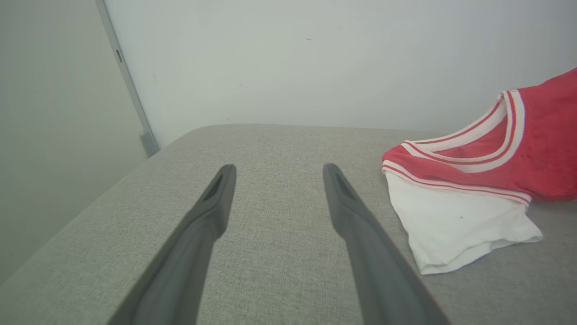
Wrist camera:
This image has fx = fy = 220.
depth of the point at (x=154, y=69) ... 71.0 centimeters
depth of the point at (x=44, y=257) ... 24.3 centimeters
depth of the point at (x=283, y=251) ... 21.8 centimeters
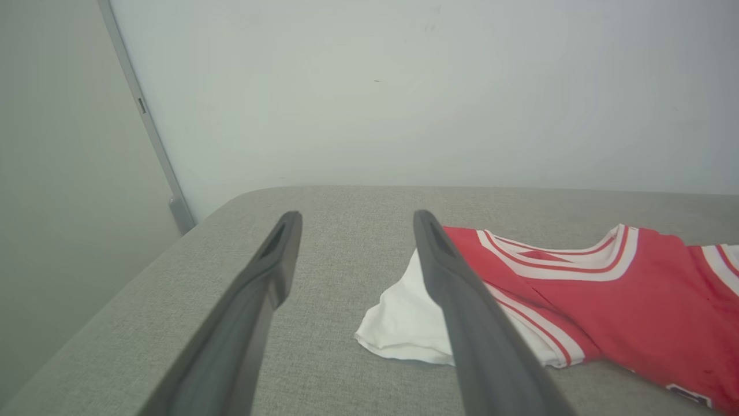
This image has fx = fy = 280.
depth of the point at (x=141, y=108) ... 70.3 centimeters
depth of the point at (x=274, y=118) ... 68.5 centimeters
depth of the point at (x=340, y=175) ... 72.9 centimeters
